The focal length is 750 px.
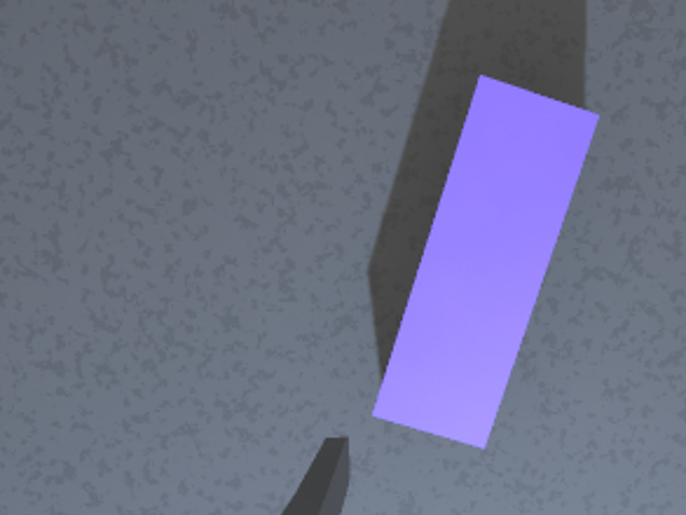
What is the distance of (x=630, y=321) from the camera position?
238mm

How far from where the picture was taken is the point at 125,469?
0.899ft

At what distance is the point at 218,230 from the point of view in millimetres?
254

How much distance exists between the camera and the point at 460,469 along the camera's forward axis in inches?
10.08

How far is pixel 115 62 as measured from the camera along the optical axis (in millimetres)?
250

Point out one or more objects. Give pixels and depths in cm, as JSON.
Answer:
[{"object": "block", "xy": [483, 261], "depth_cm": 21.6}]

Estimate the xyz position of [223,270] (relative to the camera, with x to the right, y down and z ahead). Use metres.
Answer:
(-0.037, 0.004, 0.256)

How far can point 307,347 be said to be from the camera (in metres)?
0.257

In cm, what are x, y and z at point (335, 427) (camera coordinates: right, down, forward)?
(-0.2, 5.8, 26.0)

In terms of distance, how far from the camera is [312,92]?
24.2cm

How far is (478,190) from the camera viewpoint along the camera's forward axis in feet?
0.698
